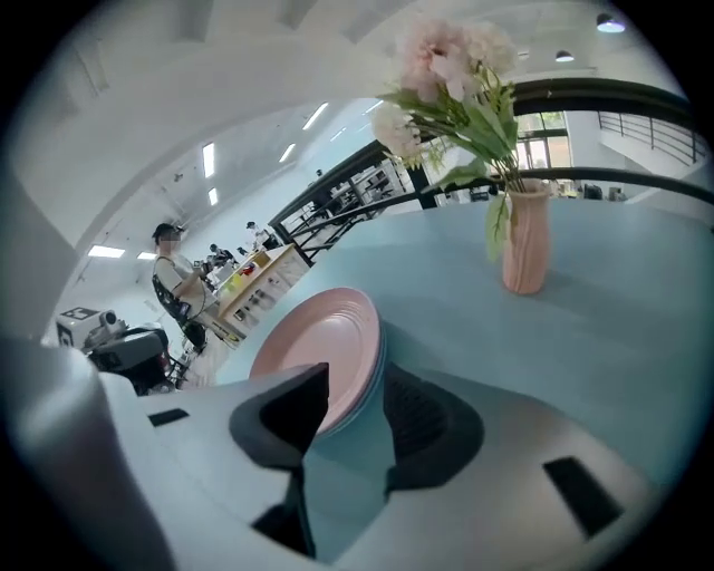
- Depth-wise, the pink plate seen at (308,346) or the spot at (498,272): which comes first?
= spot at (498,272)
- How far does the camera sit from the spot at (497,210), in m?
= 0.137
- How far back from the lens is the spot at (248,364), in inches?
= 14.6
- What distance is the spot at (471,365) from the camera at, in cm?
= 15.5
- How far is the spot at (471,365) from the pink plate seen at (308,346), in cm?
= 25.9
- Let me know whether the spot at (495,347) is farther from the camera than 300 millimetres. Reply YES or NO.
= NO.
